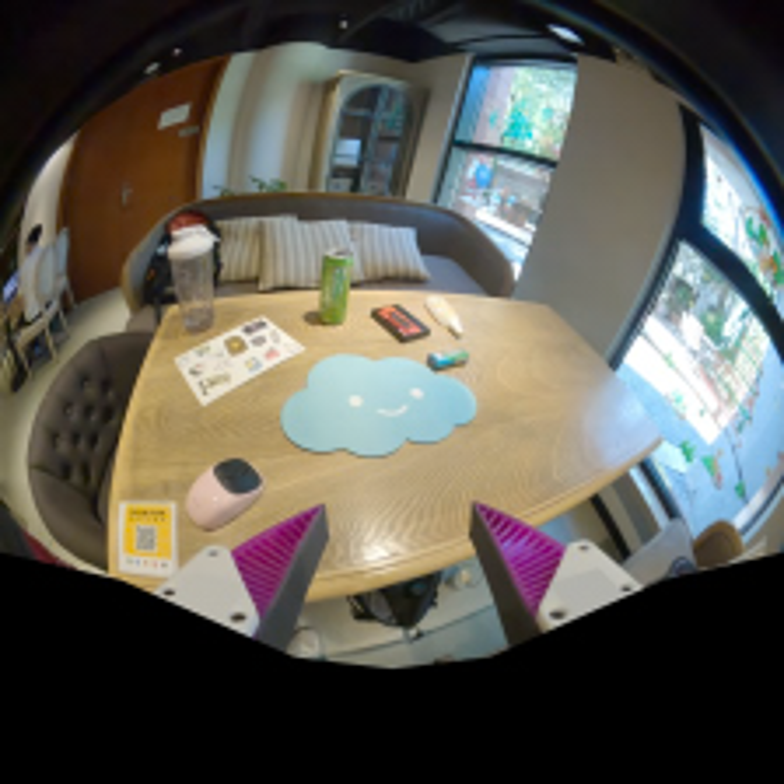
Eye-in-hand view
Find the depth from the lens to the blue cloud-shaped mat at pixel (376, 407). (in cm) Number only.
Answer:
46.7
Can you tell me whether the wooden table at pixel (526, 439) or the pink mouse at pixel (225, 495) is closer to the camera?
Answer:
pink mouse
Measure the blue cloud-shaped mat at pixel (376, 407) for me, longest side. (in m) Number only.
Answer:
0.295
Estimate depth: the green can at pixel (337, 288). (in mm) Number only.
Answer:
555
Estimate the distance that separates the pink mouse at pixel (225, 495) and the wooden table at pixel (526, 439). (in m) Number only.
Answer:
0.453
